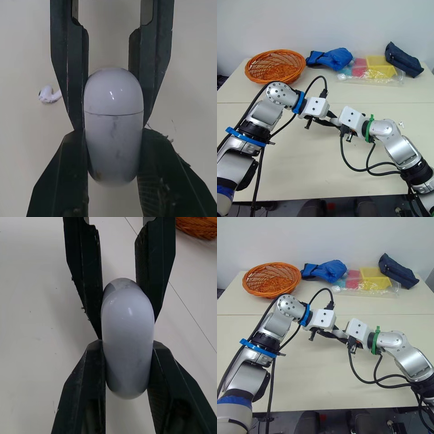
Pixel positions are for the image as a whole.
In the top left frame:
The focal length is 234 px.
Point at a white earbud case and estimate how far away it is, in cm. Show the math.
Position in the image: (113, 130)
Endpoints: (85, 126), (142, 126)
Span in the image = 142 - 85 = 57 px
Real span: about 2.0 cm
Distance = focal length * real span / span in the image = 234 * 2.0 / 57 = 8.2 cm
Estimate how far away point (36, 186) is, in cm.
6.6
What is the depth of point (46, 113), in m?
0.224
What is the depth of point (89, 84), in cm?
8.1
